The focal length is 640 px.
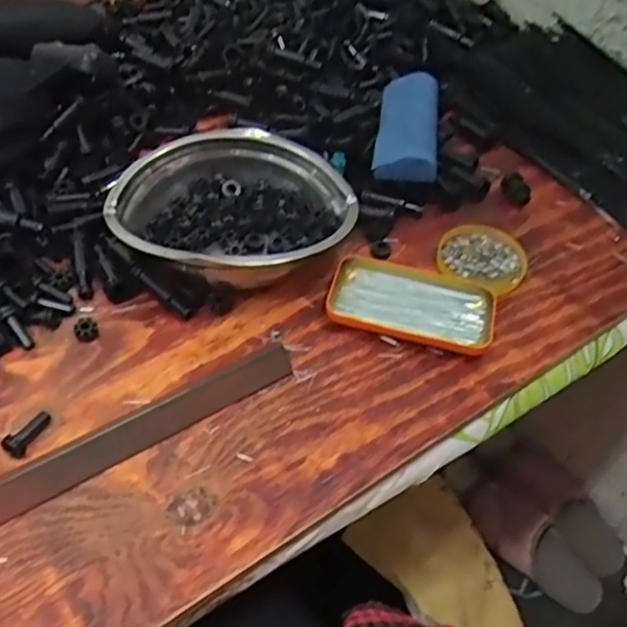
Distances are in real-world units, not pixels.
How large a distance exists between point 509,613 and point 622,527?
1.132 ft

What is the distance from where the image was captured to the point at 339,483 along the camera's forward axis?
0.474 meters

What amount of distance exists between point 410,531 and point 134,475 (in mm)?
659

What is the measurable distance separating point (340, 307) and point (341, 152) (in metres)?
0.197

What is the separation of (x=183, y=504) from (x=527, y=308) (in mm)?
352

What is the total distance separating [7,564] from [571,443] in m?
1.069

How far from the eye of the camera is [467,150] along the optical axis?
75.2 cm

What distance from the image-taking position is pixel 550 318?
0.591 meters

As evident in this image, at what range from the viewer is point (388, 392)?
1.755ft

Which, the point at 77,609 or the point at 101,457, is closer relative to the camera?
the point at 77,609

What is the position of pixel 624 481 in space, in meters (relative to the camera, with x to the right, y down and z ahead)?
(0.577, 0.312, 1.198)

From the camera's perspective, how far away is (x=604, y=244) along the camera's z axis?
0.672m

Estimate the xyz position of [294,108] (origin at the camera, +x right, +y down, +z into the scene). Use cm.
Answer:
(-2.1, -22.9, 72.2)

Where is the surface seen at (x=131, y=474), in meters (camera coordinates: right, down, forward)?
(-0.133, 0.117, 0.469)

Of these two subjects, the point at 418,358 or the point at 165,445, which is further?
the point at 418,358

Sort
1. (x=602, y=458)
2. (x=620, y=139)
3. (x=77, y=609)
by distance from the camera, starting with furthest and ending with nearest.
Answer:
(x=602, y=458), (x=620, y=139), (x=77, y=609)

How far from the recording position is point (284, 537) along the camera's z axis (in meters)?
0.441

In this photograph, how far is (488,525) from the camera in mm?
1347

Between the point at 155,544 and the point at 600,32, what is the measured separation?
0.820 meters

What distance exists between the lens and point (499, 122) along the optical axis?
777 mm

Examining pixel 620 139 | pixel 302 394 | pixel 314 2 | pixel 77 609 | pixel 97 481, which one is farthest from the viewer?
pixel 314 2

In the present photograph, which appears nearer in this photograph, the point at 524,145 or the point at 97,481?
the point at 97,481

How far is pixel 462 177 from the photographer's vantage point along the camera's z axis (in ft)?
2.265
